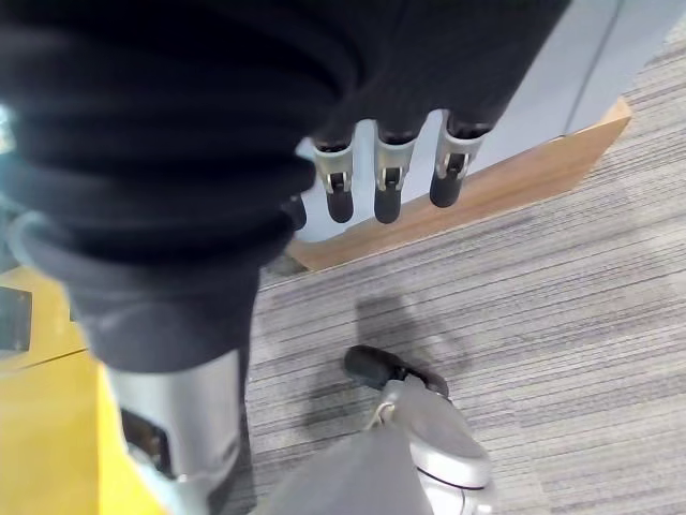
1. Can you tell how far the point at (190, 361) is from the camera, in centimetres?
7.3 centimetres
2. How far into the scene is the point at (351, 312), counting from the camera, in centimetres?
61.9 centimetres
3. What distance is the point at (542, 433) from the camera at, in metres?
0.500 metres
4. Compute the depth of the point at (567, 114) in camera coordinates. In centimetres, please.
36.4 centimetres
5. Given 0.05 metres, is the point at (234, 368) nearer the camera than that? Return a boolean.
false
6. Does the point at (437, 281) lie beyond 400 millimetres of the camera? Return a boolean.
true
